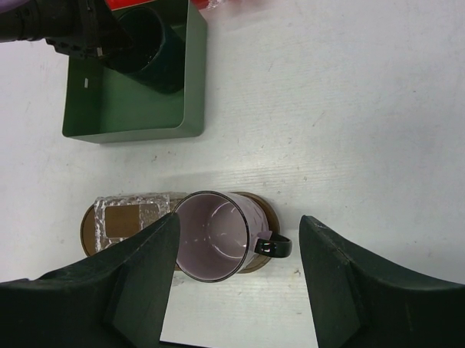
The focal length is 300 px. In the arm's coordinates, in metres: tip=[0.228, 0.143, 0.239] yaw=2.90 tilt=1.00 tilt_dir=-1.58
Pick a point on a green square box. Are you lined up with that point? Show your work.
Green square box: pixel (110, 109)
Spot straight below the gripper: (308, 215)
Error right in the picture ≈ -0.315 m
Error up in the picture ≈ 0.171 m
Picture right, in the arm's axes = (cos(yaw), sin(yaw)) = (cos(2.90), sin(2.90)) = (-0.971, 0.239)
Picture up, in the arm's axes = (-sin(yaw), cos(yaw)) = (-0.239, -0.971)
Move = error right · picture right + error up · picture up = -0.315 · (-0.971, 0.239) + 0.171 · (-0.239, -0.971) = (0.265, -0.241) m
New position = tip + move = (0.228, 0.143) + (0.265, -0.241) = (0.493, -0.098) m
Length of the move = √(0.265² + (-0.241)²) = 0.358 m
Lined up (within 0.02 m)? 0.358 ≥ 0.02, so no
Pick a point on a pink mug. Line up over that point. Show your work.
Pink mug: pixel (225, 231)
Spot straight below the gripper: (308, 215)
Error right in the picture ≈ -0.097 m
Error up in the picture ≈ -0.021 m
Picture right, in the arm's axes = (cos(yaw), sin(yaw)) = (cos(2.90), sin(2.90)) = (-0.971, 0.239)
Picture up, in the arm's axes = (-sin(yaw), cos(yaw)) = (-0.239, -0.971)
Move = error right · picture right + error up · picture up = -0.097 · (-0.971, 0.239) + (-0.021) · (-0.239, -0.971) = (0.099, -0.003) m
New position = tip + move = (0.228, 0.143) + (0.099, -0.003) = (0.327, 0.140) m
Length of the move = √(0.099² + (-0.003)²) = 0.099 m
Lined up before the move (within 0.02 m)? 0.099 ≥ 0.02, so no
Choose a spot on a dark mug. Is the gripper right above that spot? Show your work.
Dark mug: pixel (154, 61)
Spot straight below the gripper: (308, 215)
Error right in the picture ≈ -0.174 m
Error up in the picture ≈ 0.191 m
Picture right, in the arm's axes = (cos(yaw), sin(yaw)) = (cos(2.90), sin(2.90)) = (-0.971, 0.239)
Picture up, in the arm's axes = (-sin(yaw), cos(yaw)) = (-0.239, -0.971)
Move = error right · picture right + error up · picture up = -0.174 · (-0.971, 0.239) + 0.191 · (-0.239, -0.971) = (0.123, -0.227) m
New position = tip + move = (0.228, 0.143) + (0.123, -0.227) = (0.351, -0.084) m
Length of the move = √(0.123² + (-0.227)²) = 0.258 m
Lined up (within 0.02 m)? 0.258 ≥ 0.02, so no
